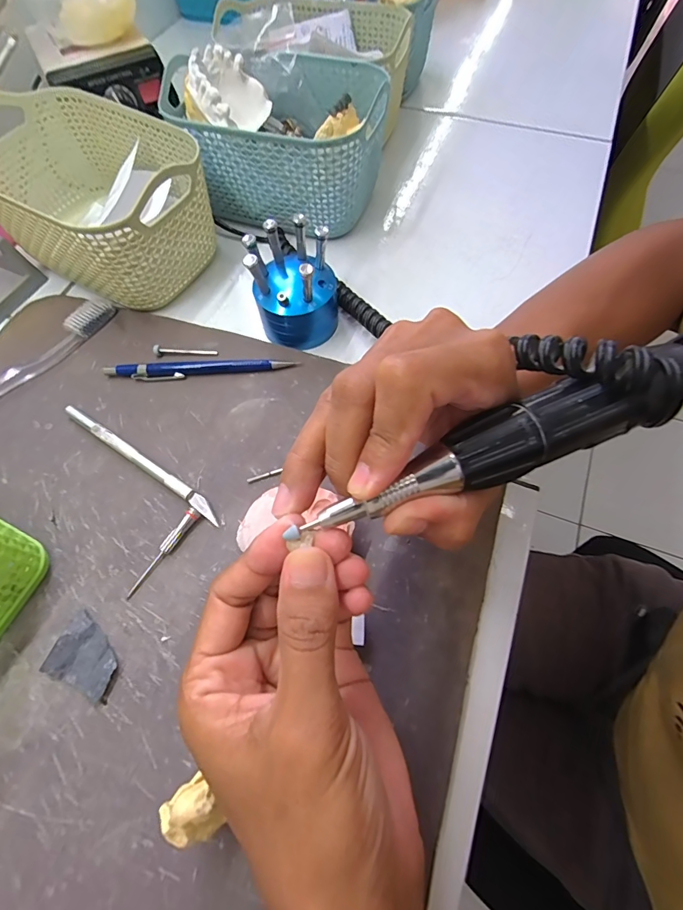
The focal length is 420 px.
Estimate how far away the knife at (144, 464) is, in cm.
26.9
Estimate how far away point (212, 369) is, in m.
0.294
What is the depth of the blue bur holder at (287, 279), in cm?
29.2
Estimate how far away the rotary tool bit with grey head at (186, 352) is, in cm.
30.8
